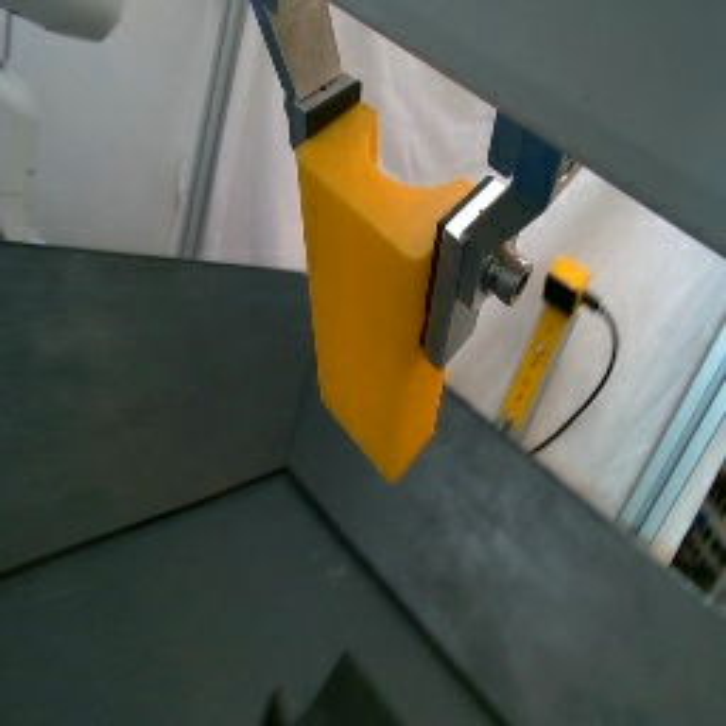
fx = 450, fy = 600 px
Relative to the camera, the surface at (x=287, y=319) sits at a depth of 24.9 inches.
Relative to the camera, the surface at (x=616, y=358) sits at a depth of 22.3 inches.
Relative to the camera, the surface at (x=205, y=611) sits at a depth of 15.8 inches.
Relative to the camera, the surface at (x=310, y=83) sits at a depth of 5.1 inches.
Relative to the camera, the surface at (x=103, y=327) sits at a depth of 17.0 inches.
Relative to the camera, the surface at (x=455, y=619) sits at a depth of 18.7 inches.
